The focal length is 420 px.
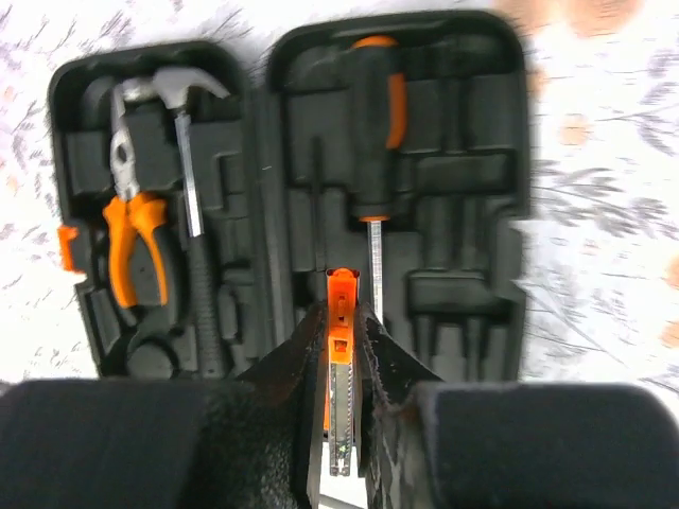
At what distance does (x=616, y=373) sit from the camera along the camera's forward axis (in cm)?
25.9

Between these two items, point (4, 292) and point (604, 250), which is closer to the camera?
point (604, 250)

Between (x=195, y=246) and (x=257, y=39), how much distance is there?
13.9cm

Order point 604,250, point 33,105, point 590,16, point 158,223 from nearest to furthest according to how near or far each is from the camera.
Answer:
point 590,16, point 604,250, point 158,223, point 33,105

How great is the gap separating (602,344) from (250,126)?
252mm

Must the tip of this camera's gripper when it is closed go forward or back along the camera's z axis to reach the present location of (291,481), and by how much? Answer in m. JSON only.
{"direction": "back", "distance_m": 0.081}

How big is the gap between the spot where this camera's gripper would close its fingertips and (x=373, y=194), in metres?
0.103

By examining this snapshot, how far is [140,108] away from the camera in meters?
0.264

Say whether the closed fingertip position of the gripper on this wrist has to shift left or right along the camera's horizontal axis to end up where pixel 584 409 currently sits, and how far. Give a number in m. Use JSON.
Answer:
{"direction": "right", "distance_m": 0.020}

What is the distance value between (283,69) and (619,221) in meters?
0.214

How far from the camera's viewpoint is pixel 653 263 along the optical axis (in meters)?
0.241

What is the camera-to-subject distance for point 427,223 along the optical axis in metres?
0.241

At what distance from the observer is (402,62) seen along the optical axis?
0.738 ft

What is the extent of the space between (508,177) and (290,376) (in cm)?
18.9

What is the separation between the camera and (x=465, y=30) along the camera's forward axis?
0.697 ft

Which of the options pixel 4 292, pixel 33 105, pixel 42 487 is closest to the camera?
pixel 42 487

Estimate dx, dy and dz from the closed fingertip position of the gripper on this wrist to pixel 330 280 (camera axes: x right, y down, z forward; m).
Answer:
(-0.004, -0.011, -0.009)

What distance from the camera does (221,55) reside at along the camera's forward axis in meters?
0.235

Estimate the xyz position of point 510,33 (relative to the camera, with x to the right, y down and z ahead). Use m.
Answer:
(0.083, -0.112, 0.203)

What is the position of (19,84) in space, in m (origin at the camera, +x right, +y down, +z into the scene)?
(-0.240, -0.130, 0.305)

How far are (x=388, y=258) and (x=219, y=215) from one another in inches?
4.43

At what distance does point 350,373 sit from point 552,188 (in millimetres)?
173

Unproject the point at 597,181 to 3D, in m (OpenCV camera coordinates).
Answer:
(0.147, -0.045, 0.238)

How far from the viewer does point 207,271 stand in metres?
0.280

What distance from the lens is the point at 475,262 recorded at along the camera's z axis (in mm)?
237

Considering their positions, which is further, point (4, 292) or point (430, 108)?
point (4, 292)
